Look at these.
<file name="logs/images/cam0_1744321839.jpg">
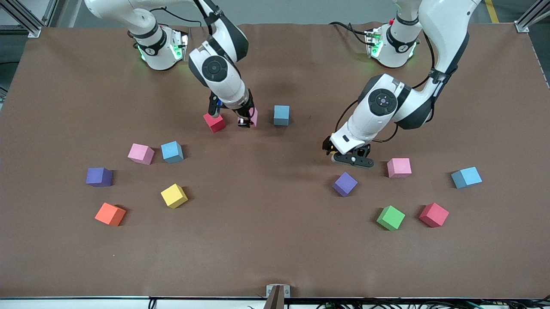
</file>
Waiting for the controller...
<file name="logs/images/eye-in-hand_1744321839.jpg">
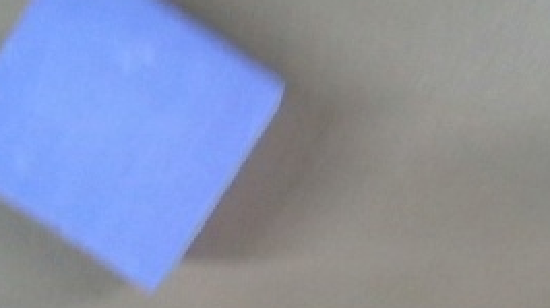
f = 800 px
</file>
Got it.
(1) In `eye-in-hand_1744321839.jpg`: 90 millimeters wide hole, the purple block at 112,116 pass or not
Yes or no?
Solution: Yes
